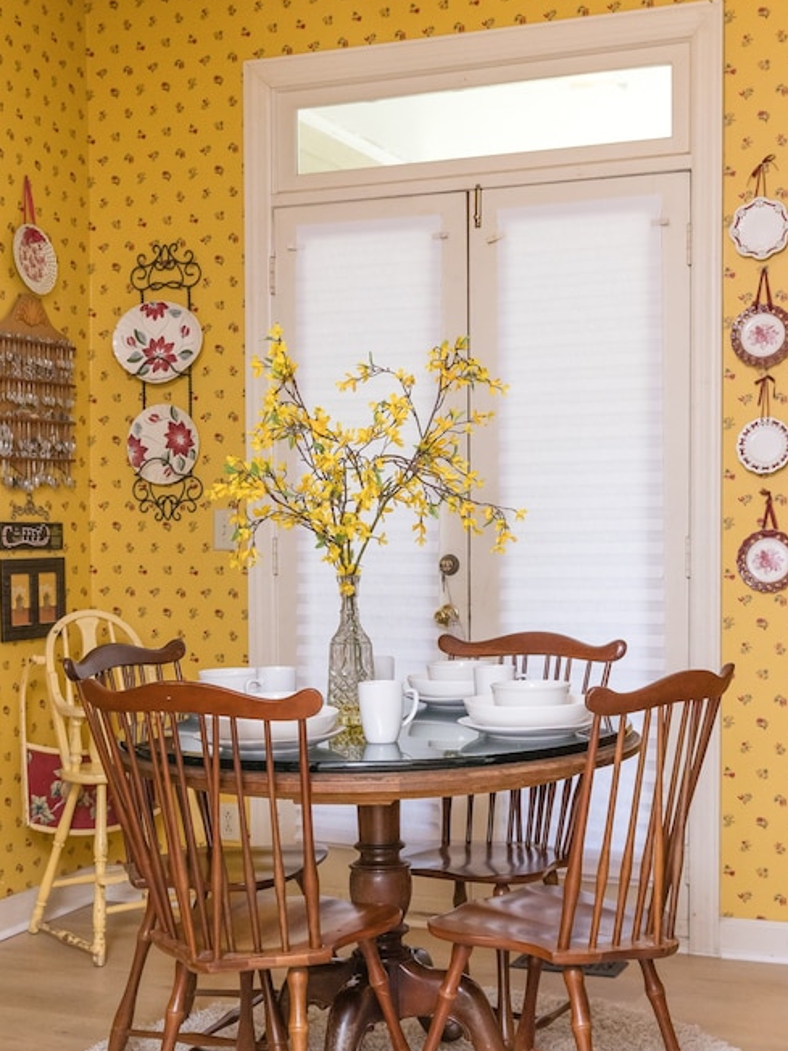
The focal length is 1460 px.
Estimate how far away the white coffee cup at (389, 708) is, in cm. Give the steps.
Edge pixels: (389, 679), (389, 745)
Actual size ~ 12.3 cm
Apparent size = 745 - 679 = 66 px
Depth = focal length * actual size / apparent size = 1460 * 12.3 / 66 = 272.1 cm
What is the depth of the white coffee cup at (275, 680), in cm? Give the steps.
Edge pixels: (248, 682), (297, 682)
Actual size ~ 10.2 cm
Apparent size = 297 - 248 = 49 px
Depth = focal length * actual size / apparent size = 1460 * 10.2 / 49 = 303.9 cm
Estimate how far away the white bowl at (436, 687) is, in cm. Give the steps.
Edge pixels: (408, 686), (474, 686)
Actual size ~ 14.4 cm
Apparent size = 474 - 408 = 66 px
Depth = focal length * actual size / apparent size = 1460 * 14.4 / 66 = 318.5 cm
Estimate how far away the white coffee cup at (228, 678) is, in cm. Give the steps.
Edge pixels: (198, 679), (257, 680)
Actual size ~ 12.0 cm
Apparent size = sqrt((257 - 198)**2 + (680 - 679)**2) = 59 px
Depth = focal length * actual size / apparent size = 1460 * 12.0 / 59 = 296.9 cm
